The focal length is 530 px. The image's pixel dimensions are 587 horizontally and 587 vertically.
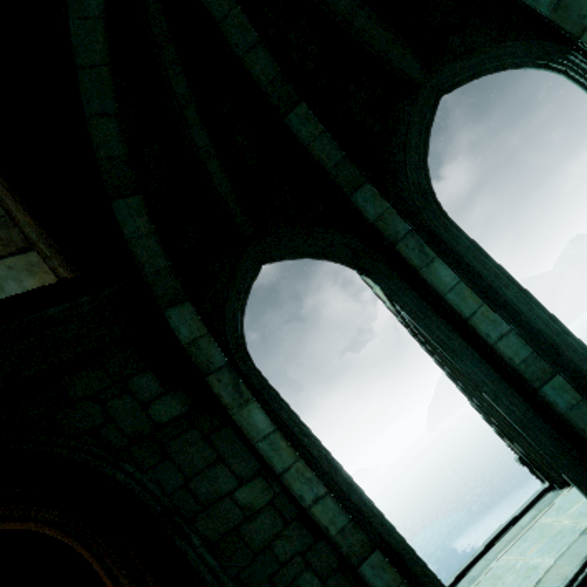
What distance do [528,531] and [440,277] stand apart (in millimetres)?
4904

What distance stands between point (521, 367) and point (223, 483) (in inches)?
156

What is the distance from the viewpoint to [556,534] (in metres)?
7.44

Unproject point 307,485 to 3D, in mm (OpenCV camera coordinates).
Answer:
(160, 2121, 5573)

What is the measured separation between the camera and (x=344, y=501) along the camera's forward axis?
5887mm

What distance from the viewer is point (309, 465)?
239 inches

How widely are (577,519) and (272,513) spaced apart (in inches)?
195

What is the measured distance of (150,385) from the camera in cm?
577

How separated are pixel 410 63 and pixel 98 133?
4150 mm

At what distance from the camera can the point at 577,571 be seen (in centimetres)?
583

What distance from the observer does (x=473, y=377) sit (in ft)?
22.9

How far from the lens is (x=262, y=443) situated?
18.7ft

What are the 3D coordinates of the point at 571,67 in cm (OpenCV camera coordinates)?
(341, -270, 677)

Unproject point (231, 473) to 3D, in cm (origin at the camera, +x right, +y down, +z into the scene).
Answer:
(-65, 193, 541)

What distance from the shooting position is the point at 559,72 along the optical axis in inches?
272

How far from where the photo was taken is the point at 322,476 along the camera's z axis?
6008mm

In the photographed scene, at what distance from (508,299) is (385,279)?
1658 millimetres
